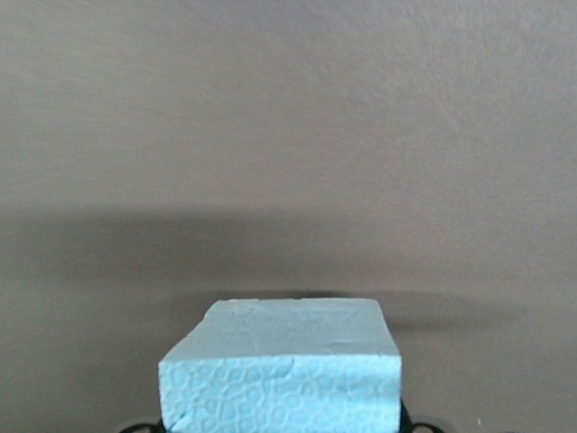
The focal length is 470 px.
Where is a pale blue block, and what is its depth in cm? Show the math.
Pixel: (280, 388)
Endpoints: (162, 410), (399, 410)
Size in the image = 399 - 162 = 237 px
Real size: about 5.8 cm
Distance from the camera = focal length * real size / size in the image = 470 * 5.8 / 237 = 11.5 cm
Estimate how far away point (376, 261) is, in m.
0.21
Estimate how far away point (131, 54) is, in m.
0.19
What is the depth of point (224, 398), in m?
0.11
